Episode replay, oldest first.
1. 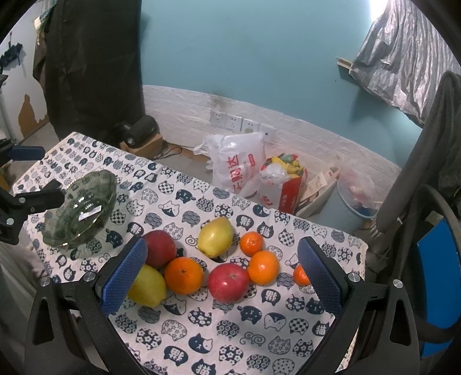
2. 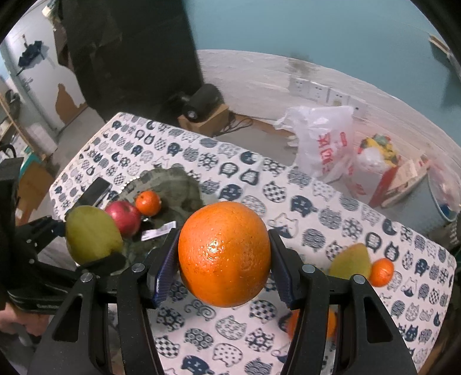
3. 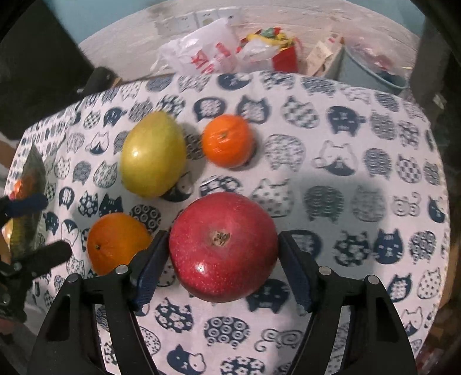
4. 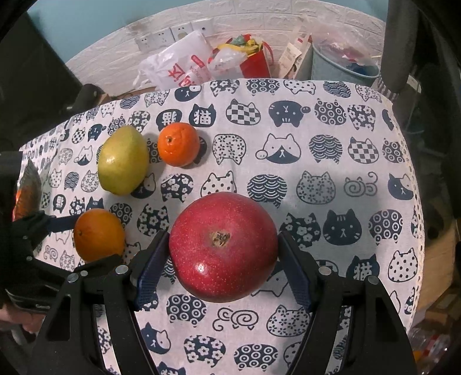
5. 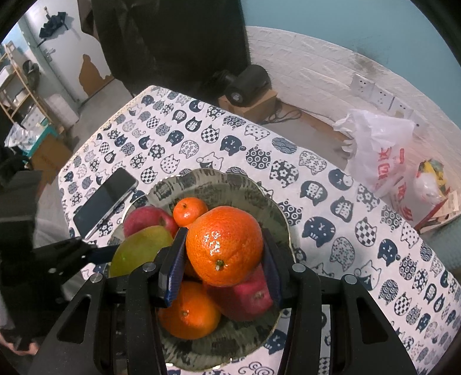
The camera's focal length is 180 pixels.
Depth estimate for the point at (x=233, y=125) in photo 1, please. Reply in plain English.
About 0.88m.
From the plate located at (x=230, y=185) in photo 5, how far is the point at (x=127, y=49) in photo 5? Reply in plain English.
0.63m or so.
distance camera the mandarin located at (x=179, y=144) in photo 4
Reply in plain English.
The camera is 0.17m from the mandarin located at (x=179, y=144) in photo 4.
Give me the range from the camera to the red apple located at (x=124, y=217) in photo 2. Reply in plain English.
0.27m.
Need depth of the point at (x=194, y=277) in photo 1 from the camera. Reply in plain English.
Depth: 0.27m.
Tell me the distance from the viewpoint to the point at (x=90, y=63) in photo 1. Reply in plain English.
Roughly 0.51m from the viewpoint.
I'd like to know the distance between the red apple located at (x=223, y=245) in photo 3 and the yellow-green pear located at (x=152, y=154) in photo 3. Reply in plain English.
It comes to 0.09m.
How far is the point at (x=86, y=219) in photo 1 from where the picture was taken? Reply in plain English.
I'd estimate 0.34m.
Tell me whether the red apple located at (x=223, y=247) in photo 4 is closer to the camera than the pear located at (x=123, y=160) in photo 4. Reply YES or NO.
YES
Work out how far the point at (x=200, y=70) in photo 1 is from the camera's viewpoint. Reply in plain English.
It's 0.74m away.
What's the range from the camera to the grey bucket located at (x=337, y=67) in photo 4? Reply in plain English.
I'd estimate 0.36m.
